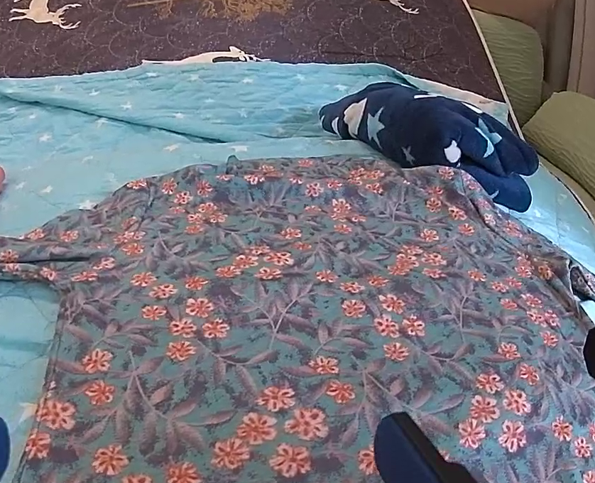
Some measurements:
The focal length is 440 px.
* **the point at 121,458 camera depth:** 7.2 inches.
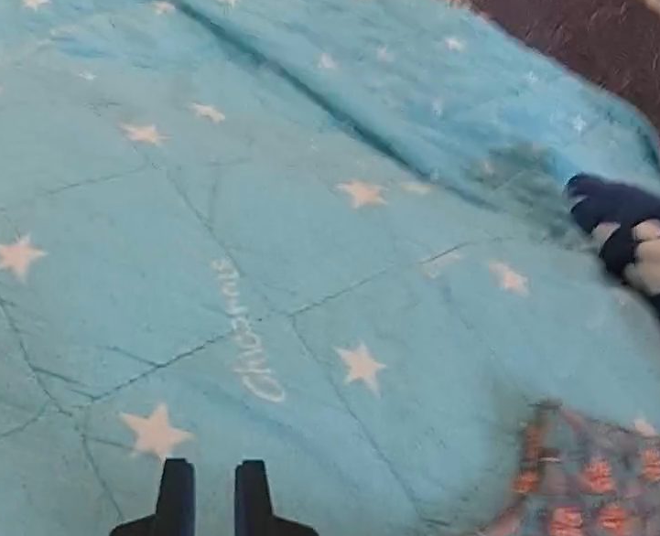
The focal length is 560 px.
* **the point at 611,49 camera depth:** 30.4 inches.
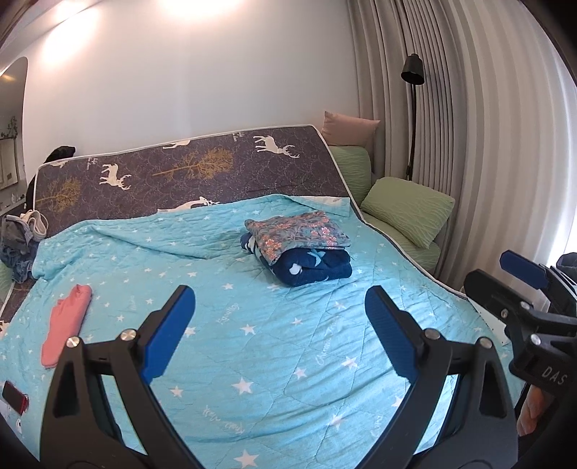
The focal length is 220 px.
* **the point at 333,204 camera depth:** 40.3 inches.
